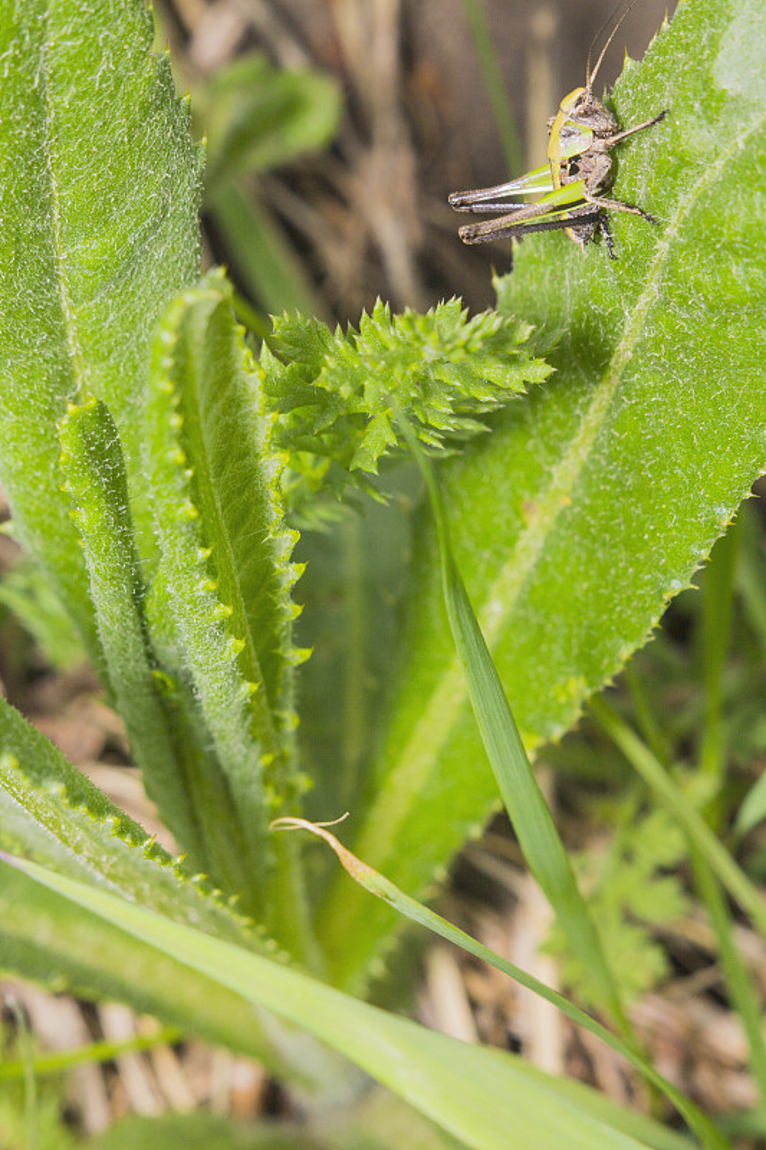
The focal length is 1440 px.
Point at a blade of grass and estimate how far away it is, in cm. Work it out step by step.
Position in the image: (516, 764)
Edges: (400, 419), (624, 1035)
Apparent size = sqrt((624 - 400)**2 + (1035 - 419)**2) = 655 px
Actual size ~ 6.9 cm
Distance = focal length * actual size / apparent size = 1440 * 6.9 / 655 = 15.2 cm
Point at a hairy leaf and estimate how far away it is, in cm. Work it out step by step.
Position in the image: (125, 607)
Edges: (78, 408), (199, 857)
Apparent size = sqrt((199 - 78)**2 + (857 - 408)**2) = 465 px
Actual size ~ 4.9 cm
Distance = focal length * actual size / apparent size = 1440 * 4.9 / 465 = 15.2 cm
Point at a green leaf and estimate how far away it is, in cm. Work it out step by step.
Position in the image: (226, 572)
Edges: (191, 291), (289, 929)
Apparent size = sqrt((289 - 191)**2 + (929 - 291)**2) = 645 px
Actual size ~ 6.4 cm
Distance = focal length * actual size / apparent size = 1440 * 6.4 / 645 = 14.3 cm
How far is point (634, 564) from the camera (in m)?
0.16
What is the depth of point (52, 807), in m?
0.14
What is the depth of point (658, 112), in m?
0.14
